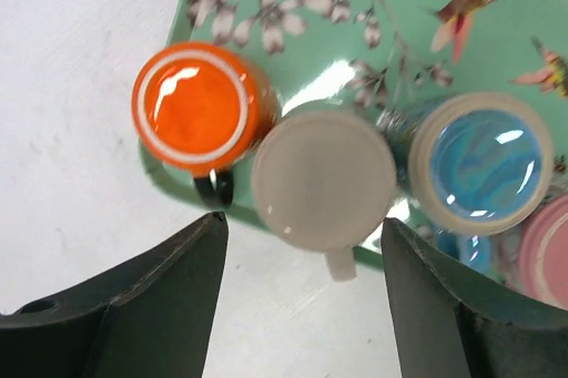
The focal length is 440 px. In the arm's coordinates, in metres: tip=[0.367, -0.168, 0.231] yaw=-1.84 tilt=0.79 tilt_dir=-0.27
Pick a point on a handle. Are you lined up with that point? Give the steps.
Handle: pixel (215, 187)
Where the gripper would land if it went straight down: (309, 195)
Offset right in the image ≈ -0.078 m
Offset up in the image ≈ -0.012 m
Image right, in the arm's axes = (cos(yaw), sin(yaw)) = (cos(-1.84), sin(-1.84)) = (-0.266, -0.964)
Image up, in the arm's axes = (-sin(yaw), cos(yaw)) = (0.964, -0.266)
Move = offset right × image right + offset up × image up = -0.078 × (-0.266, -0.964) + (-0.012) × (0.964, -0.266) = (0.009, 0.078) m
Goal = tip + move = (0.367, -0.168) + (0.009, 0.078) = (0.376, -0.090) m
Length of the move = √(0.009² + 0.078²) = 0.079 m
Lined up (within 0.02 m)? 0.079 ≥ 0.02, so no
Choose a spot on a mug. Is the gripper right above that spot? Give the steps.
Mug: pixel (203, 103)
Where the gripper would land if it went straight down: (309, 195)
Offset right in the image ≈ -0.068 m
Offset up in the image ≈ 0.050 m
Image right, in the arm's axes = (cos(yaw), sin(yaw)) = (cos(-1.84), sin(-1.84)) = (-0.266, -0.964)
Image up, in the arm's axes = (-sin(yaw), cos(yaw)) = (0.964, -0.266)
Move = offset right × image right + offset up × image up = -0.068 × (-0.266, -0.964) + 0.050 × (0.964, -0.266) = (0.066, 0.052) m
Goal = tip + move = (0.367, -0.168) + (0.066, 0.052) = (0.433, -0.116) m
Length of the move = √(0.066² + 0.052²) = 0.084 m
Lined up (within 0.02 m)? 0.084 ≥ 0.02, so no
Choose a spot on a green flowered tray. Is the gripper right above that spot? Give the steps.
Green flowered tray: pixel (386, 7)
Where the gripper would land if it went straight down: (309, 195)
Offset right in the image ≈ 0.056 m
Offset up in the image ≈ 0.131 m
Image right, in the arm's axes = (cos(yaw), sin(yaw)) = (cos(-1.84), sin(-1.84)) = (-0.266, -0.964)
Image up, in the arm's axes = (-sin(yaw), cos(yaw)) = (0.964, -0.266)
Move = offset right × image right + offset up × image up = 0.056 × (-0.266, -0.964) + 0.131 × (0.964, -0.266) = (0.111, -0.089) m
Goal = tip + move = (0.367, -0.168) + (0.111, -0.089) = (0.478, -0.257) m
Length of the move = √(0.111² + (-0.089)²) = 0.142 m
Lined up (within 0.02 m)? 0.142 ≥ 0.02, so no
